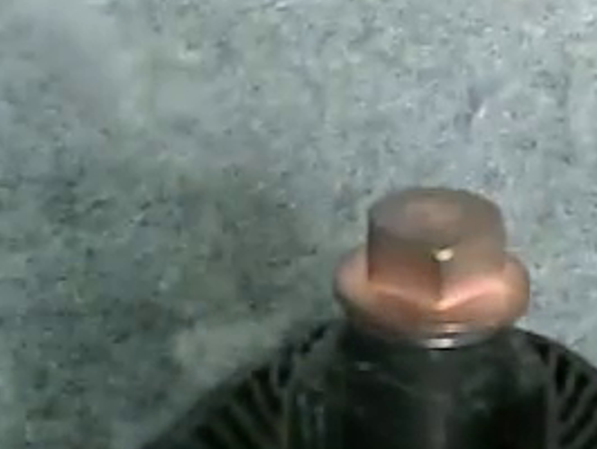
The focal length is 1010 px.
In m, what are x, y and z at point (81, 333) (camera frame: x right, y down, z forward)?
(-0.039, 0.019, 0.197)

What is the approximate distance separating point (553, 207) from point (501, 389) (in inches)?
3.77

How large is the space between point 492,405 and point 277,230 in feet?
0.319

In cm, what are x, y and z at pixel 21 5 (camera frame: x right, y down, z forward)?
(-6.0, -4.8, 23.5)

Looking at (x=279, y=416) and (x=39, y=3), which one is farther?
(x=39, y=3)

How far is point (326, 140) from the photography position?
21.2cm

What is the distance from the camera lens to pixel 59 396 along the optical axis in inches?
7.53

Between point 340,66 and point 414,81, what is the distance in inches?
0.65

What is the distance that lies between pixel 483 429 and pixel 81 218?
4.62 inches

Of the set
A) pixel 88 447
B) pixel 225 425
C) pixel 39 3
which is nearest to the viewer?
pixel 225 425

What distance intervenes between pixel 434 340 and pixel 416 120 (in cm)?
11.2

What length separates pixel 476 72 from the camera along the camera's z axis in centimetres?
21.7

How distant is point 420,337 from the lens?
0.349 ft

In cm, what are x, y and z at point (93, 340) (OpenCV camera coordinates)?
(-3.6, 2.1, 19.6)

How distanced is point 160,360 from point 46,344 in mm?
21

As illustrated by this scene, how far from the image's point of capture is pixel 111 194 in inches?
8.28

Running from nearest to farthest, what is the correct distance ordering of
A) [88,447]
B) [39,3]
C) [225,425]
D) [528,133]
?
1. [225,425]
2. [88,447]
3. [528,133]
4. [39,3]

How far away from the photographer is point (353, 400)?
0.112m

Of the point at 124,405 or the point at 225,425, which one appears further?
the point at 124,405

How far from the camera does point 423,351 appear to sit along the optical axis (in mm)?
107

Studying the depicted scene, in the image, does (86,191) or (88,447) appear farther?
(86,191)

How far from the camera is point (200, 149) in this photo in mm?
213

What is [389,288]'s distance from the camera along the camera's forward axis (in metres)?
0.110
